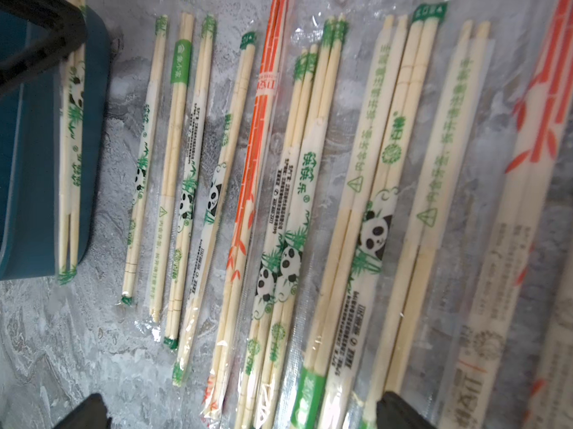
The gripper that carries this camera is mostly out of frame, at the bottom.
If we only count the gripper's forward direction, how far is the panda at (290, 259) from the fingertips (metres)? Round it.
0.06 metres in the pointing direction.
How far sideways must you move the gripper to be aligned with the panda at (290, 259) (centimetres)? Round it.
About 2 centimetres to the right.
